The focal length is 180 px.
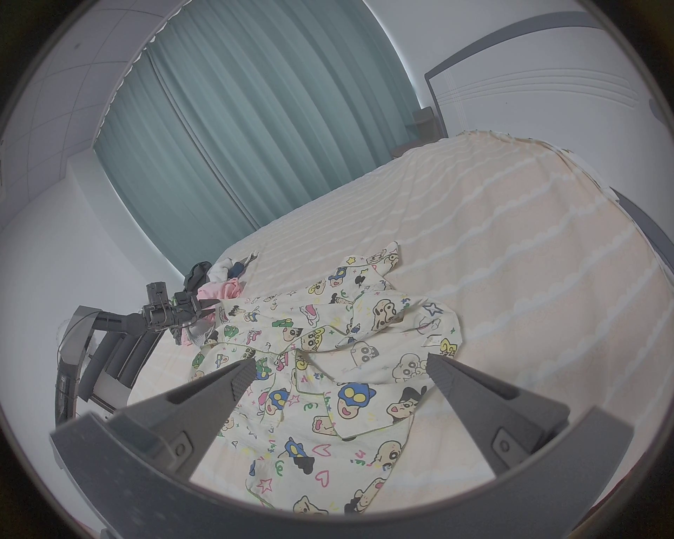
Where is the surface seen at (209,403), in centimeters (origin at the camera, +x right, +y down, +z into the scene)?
(-4.8, 5.0, 5.0)

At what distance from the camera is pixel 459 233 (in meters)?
0.285

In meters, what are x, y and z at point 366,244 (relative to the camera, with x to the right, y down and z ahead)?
(0.076, -0.065, 0.455)

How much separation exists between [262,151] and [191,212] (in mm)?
1080

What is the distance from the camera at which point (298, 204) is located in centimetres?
154.1

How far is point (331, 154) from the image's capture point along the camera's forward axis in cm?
127.0

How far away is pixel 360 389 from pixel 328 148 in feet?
4.928

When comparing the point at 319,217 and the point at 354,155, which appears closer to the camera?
the point at 319,217

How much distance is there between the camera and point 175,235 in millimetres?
1777

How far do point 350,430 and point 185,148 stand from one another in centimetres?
214.3

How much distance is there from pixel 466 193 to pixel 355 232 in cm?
31.7

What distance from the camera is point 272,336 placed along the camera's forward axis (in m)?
0.351

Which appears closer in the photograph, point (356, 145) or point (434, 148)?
point (434, 148)

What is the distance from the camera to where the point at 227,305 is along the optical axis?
52.0 cm

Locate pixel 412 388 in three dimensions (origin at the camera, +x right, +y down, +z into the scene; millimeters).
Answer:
(82, 128, 165)

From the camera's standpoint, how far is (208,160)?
4.120 feet

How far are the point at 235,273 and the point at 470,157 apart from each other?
94.7cm

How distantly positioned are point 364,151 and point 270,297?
51.89 inches

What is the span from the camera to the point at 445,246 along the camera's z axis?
0.300 m

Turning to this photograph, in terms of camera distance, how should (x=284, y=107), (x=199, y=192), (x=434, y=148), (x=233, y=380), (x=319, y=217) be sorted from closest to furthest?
1. (x=233, y=380)
2. (x=434, y=148)
3. (x=319, y=217)
4. (x=284, y=107)
5. (x=199, y=192)

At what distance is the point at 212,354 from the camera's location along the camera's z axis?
0.395 meters

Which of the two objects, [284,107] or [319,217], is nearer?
[319,217]

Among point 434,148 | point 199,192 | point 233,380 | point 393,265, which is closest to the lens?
point 233,380
